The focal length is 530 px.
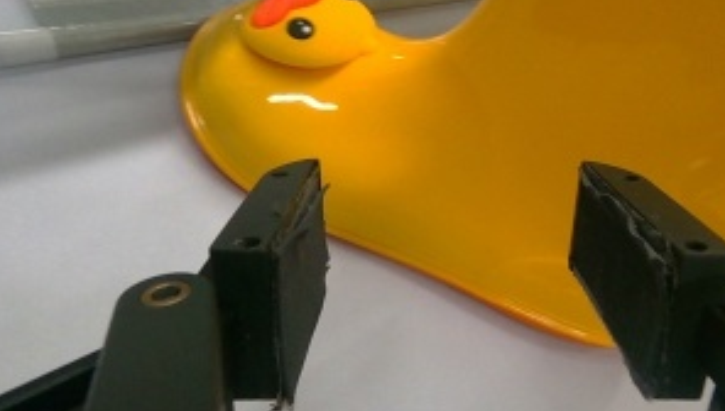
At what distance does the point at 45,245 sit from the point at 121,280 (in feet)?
0.08

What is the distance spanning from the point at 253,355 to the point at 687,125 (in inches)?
5.89

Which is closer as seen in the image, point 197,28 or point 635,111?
point 635,111

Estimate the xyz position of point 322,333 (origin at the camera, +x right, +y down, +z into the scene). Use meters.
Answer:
(-0.013, 0.042, 0.176)

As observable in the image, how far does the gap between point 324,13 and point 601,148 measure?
0.350 ft

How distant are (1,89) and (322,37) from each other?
10.7 centimetres

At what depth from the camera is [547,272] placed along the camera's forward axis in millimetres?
197

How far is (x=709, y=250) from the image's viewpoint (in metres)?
0.07

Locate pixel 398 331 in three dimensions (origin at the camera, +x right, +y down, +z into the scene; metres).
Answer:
(0.013, 0.044, 0.185)

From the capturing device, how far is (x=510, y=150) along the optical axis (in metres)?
0.18

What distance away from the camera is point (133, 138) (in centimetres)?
19.5

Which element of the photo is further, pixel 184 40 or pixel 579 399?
pixel 184 40

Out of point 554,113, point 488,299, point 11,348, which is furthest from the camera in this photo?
point 488,299

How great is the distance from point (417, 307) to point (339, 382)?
41 millimetres

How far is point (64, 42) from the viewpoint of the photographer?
0.655ft

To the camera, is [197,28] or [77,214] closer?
[77,214]

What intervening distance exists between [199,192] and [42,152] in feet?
0.16

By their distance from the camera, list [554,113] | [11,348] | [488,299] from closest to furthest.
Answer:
[11,348], [554,113], [488,299]

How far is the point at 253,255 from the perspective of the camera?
0.08 meters

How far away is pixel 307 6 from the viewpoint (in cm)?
19.0

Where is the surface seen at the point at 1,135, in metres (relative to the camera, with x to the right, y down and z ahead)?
(-0.113, -0.022, 0.180)

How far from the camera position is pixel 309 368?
0.17m

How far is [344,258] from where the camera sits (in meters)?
0.20
